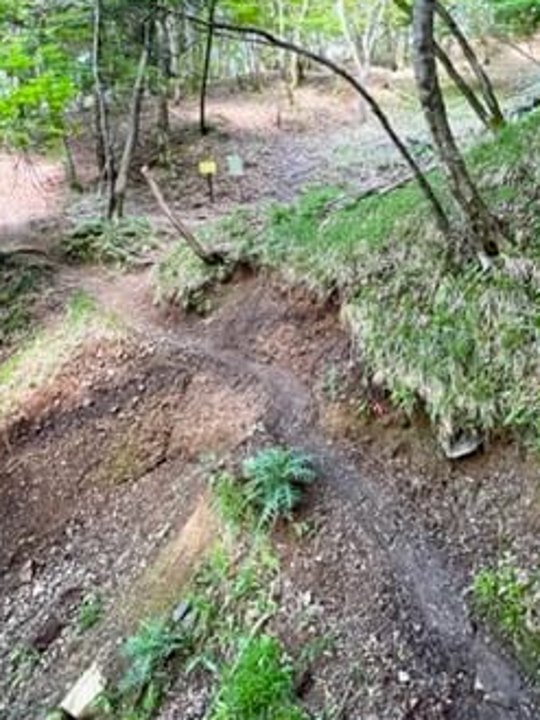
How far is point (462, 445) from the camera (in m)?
4.064
